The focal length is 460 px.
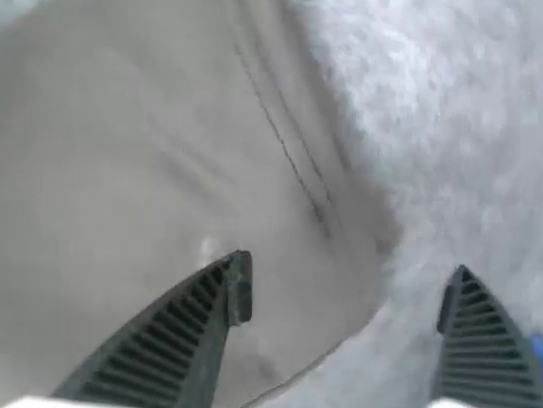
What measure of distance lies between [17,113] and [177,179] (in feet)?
0.205

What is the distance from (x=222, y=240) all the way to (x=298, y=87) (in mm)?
70

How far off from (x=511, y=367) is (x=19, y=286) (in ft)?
0.594

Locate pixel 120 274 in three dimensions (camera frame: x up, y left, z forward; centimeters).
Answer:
(-2.9, 6.2, 19.5)

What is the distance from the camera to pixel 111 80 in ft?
0.576

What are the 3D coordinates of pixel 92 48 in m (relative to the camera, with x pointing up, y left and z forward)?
(0.057, 0.066, 0.172)

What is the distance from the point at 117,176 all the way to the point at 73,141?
2.1cm

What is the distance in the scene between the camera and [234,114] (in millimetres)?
183

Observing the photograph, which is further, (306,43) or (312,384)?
(312,384)

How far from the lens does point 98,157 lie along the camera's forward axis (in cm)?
18.2

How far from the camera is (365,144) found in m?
0.191

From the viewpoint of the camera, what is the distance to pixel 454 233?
20.4 cm

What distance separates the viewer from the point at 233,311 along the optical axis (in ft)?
0.397

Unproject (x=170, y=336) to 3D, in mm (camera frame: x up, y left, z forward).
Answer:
(-27, 21, 98)

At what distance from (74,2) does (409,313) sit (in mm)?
186

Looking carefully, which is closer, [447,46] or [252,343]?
[447,46]

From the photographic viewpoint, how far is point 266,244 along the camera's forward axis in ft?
0.648

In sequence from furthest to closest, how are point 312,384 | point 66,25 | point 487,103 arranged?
1. point 312,384
2. point 487,103
3. point 66,25

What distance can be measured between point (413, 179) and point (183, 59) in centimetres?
10.6

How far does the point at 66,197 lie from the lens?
0.185m

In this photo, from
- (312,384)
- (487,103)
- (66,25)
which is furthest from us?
(312,384)

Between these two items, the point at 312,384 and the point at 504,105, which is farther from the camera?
the point at 312,384

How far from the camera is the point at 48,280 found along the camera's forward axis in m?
0.193
